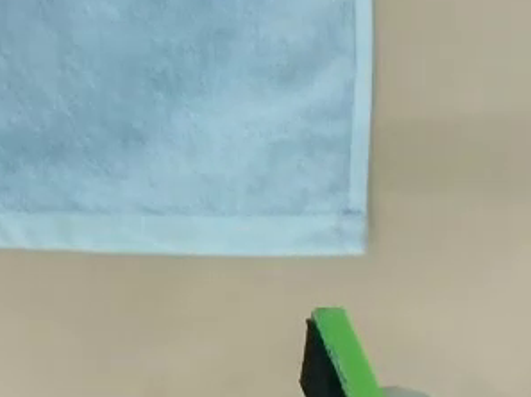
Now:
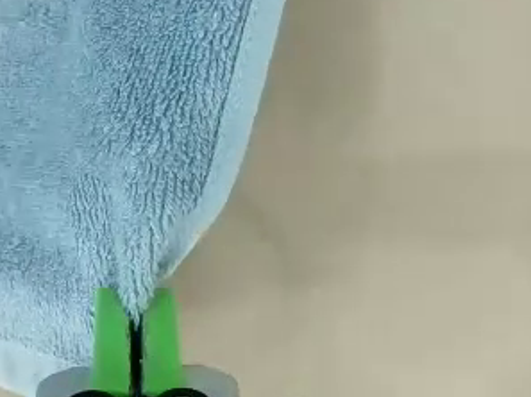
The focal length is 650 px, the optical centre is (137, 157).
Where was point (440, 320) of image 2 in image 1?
[498, 222]
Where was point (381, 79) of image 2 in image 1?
[441, 10]
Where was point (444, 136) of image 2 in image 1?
[492, 58]
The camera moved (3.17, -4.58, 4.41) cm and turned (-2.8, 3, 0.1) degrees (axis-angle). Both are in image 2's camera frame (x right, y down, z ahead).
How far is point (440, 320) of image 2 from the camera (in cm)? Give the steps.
Match in image 1: (498, 222)
Lens distortion: too large to triangulate
Depth ≈ 22.1 cm
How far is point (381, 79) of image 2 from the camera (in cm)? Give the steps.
Match in image 1: (441, 10)
Lens distortion: too large to triangulate
Depth ≈ 19.4 cm
